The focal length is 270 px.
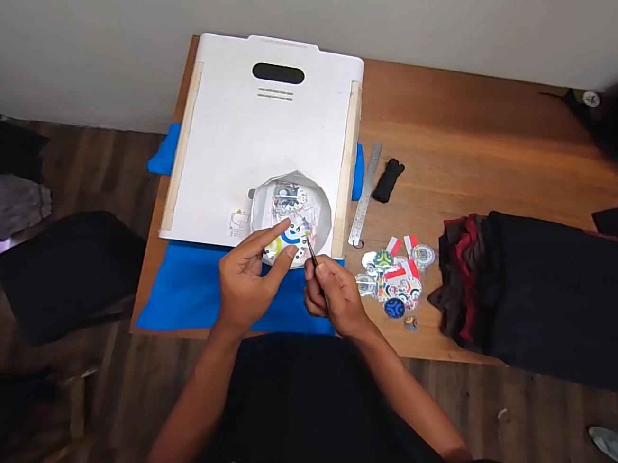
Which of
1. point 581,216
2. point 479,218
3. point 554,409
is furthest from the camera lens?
point 554,409

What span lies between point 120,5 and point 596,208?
211.0cm

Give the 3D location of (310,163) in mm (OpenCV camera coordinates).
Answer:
(4, -157, 616)

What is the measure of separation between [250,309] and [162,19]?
1741 millimetres

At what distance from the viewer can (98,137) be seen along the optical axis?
63.21 inches

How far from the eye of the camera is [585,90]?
0.897 m

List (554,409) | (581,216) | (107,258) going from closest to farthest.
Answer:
(581,216)
(107,258)
(554,409)

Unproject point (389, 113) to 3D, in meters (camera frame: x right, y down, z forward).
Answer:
(0.254, -0.374, 0.851)

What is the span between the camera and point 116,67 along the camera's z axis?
1.438 metres

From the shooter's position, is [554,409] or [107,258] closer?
[107,258]

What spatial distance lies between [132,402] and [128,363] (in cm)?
19.0

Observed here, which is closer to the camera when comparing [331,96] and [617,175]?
[331,96]

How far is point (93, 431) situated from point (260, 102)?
1699 mm

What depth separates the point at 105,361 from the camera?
4.475 feet

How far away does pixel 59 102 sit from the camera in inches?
60.08

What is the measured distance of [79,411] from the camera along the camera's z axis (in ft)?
3.914

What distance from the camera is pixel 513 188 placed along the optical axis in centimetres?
82.1

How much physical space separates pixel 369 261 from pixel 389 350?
38.9 cm

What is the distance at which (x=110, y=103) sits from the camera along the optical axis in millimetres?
1528

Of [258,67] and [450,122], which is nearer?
[258,67]

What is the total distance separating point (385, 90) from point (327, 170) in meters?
0.466

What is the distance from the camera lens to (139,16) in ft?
4.403

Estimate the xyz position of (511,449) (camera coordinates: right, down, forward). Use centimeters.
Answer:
(107.7, 116.1, 143.3)
